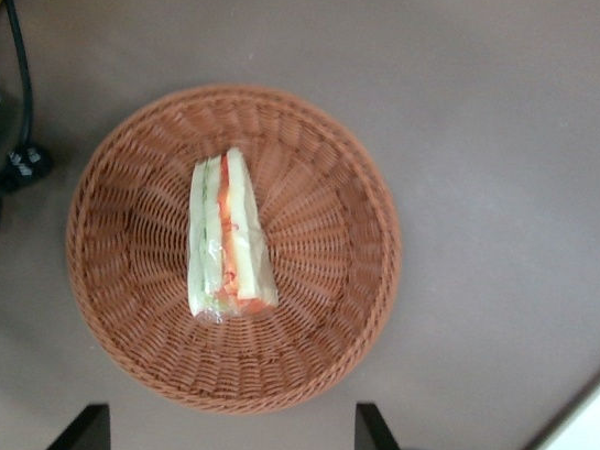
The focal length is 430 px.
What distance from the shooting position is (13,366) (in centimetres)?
43.9

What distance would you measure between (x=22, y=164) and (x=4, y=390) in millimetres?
256

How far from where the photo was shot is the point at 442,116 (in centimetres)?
41.2

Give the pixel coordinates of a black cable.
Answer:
(26, 97)

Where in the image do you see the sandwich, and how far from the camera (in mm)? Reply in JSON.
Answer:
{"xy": [228, 239], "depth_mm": 348}

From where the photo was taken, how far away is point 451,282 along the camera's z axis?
0.430 m

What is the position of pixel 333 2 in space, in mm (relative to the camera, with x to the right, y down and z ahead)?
(30, -205, 399)

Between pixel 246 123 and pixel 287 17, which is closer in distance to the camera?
pixel 246 123

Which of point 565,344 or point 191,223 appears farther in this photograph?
point 565,344

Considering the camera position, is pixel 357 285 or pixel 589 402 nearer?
pixel 357 285

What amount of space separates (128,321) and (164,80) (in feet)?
0.748

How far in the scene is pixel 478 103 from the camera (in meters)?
0.412

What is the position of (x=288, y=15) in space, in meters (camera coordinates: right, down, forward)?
(-0.010, -0.194, 0.400)

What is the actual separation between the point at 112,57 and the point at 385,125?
0.875 ft

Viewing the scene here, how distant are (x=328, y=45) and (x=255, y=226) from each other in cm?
18.4

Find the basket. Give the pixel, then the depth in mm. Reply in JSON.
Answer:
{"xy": [133, 299], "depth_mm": 391}

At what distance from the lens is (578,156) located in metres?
0.417

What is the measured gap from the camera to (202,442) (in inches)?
17.63

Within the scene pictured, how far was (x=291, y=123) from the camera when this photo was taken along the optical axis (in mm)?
371

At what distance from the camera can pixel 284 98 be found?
14.09 inches
